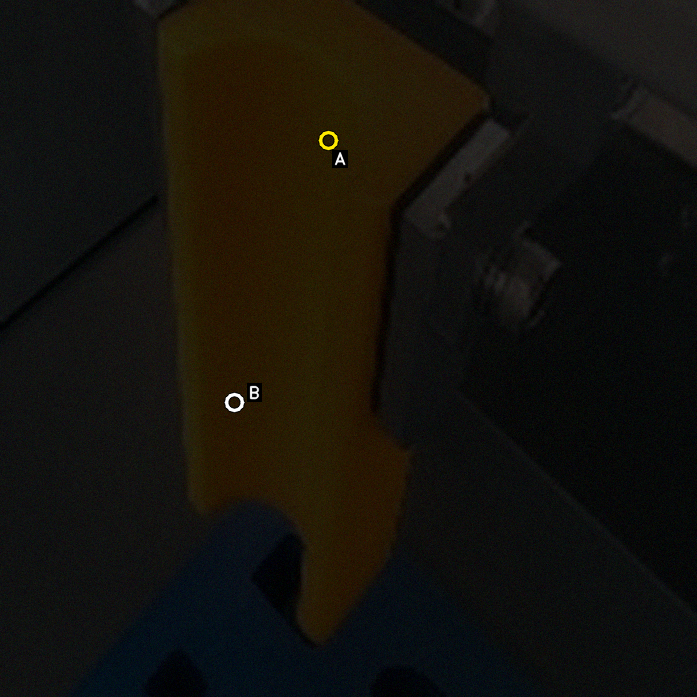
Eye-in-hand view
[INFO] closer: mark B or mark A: mark A
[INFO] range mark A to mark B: 5.7 cm
